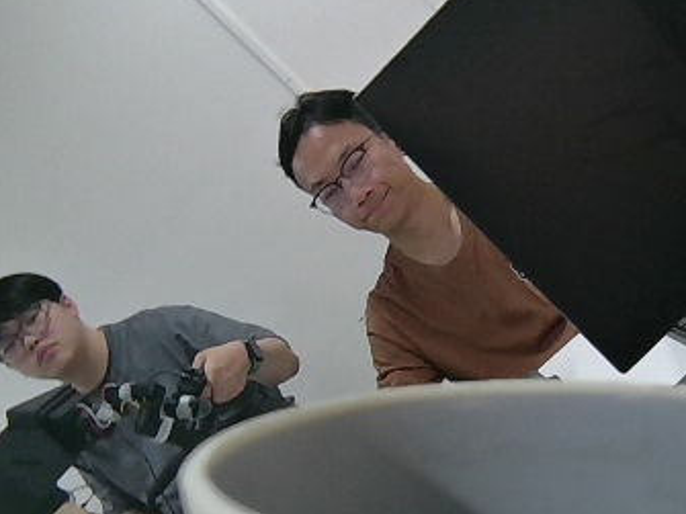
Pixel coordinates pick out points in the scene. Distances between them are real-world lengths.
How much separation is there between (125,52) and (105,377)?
1037mm

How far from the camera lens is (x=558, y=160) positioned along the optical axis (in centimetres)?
75.0

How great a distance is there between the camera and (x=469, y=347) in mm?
1653

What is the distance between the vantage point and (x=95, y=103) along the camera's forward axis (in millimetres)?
2776

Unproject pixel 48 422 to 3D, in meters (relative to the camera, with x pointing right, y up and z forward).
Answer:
(-0.469, -0.268, 1.571)

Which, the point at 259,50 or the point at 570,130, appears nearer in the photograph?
the point at 570,130

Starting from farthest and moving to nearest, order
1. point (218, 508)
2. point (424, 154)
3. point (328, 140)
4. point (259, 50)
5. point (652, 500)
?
point (259, 50), point (328, 140), point (424, 154), point (652, 500), point (218, 508)

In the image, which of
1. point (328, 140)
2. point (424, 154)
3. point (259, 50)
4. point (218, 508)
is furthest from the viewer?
point (259, 50)

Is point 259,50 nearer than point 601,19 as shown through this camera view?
No

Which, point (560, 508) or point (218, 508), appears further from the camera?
point (560, 508)

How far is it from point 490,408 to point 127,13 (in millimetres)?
2706

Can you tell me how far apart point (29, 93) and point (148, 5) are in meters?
0.43

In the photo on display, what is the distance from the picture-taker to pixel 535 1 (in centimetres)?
74.2

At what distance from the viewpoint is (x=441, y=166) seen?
0.74 m

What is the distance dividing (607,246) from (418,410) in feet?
2.12

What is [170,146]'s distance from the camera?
2761mm

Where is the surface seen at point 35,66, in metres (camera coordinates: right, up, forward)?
(-0.838, 0.520, 2.785)

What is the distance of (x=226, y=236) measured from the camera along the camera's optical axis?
2.79m

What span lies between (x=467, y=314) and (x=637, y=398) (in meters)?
1.52

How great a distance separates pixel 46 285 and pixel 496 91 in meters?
1.54

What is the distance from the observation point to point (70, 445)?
5.183 ft

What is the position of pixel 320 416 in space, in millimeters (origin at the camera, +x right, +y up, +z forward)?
(-3, -23, 139)

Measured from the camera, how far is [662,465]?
13.8cm
